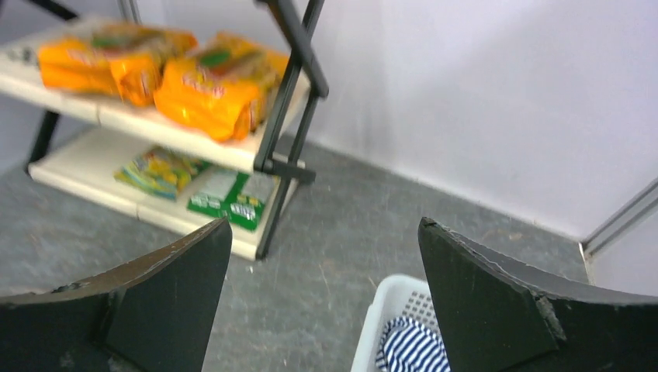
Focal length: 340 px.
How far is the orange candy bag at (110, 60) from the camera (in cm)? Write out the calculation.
Real span ≈ 14.9 cm
Endpoints: (39, 50), (162, 68)
Span in the image = √((162 - 39)² + (68 - 50)²) = 124 px
Distance from the camera = focal length · real span / span in the image = 340 · 14.9 / 124 = 40.9 cm
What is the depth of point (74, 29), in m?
0.584
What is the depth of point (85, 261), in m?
0.531
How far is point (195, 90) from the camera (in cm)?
41.6
